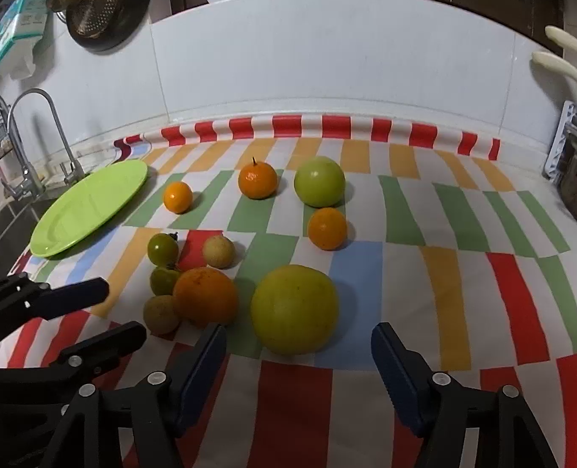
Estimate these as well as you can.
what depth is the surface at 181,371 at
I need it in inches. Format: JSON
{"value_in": 2.9}

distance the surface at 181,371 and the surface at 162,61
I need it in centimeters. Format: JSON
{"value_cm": 47.6}

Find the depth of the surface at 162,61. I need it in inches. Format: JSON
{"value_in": 13.4}

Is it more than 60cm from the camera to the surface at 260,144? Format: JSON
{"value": false}

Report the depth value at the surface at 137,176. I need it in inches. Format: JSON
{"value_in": 12.6}

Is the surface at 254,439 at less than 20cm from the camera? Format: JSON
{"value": true}

